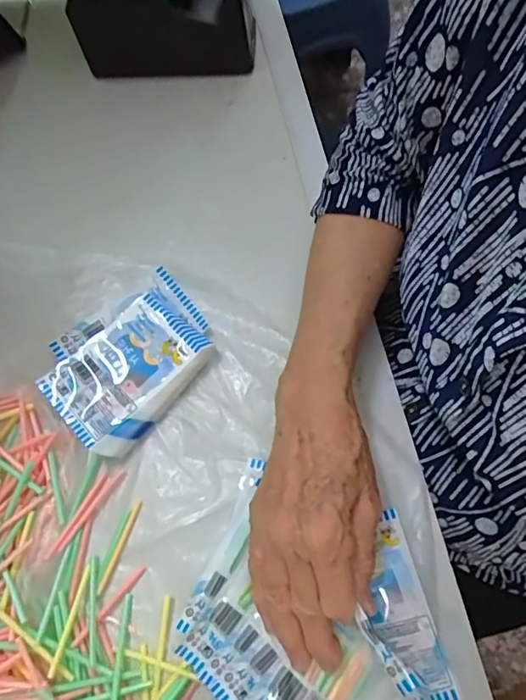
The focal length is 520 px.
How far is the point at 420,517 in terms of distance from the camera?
1.093ft

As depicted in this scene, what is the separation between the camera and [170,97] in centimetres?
49.4

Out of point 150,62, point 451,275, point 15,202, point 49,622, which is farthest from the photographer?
point 15,202

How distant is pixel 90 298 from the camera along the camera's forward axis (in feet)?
1.318

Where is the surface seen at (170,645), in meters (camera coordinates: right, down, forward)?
(-0.059, 0.187, 0.329)

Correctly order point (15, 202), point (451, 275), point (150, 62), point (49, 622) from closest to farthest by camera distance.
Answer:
point (451, 275)
point (49, 622)
point (150, 62)
point (15, 202)

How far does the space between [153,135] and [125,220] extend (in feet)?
0.635

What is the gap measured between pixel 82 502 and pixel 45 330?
0.128 metres

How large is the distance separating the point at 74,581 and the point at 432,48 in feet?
1.271

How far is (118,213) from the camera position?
2.332 feet

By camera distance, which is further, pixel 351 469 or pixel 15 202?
pixel 15 202

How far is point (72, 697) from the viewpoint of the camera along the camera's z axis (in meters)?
0.315

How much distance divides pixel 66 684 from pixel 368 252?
328 mm

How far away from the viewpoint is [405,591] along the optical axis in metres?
0.308

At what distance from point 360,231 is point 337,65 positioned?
1.064 metres

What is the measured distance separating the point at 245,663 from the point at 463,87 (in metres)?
0.334

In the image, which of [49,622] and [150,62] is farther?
[150,62]

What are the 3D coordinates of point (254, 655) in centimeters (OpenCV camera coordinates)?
(-0.5, 18.0, 30.6)

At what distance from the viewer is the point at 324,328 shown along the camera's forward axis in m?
0.324

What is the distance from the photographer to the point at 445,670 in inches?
11.31

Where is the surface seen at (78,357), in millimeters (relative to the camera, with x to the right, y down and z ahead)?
(-137, 5, 386)

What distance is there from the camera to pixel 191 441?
370mm
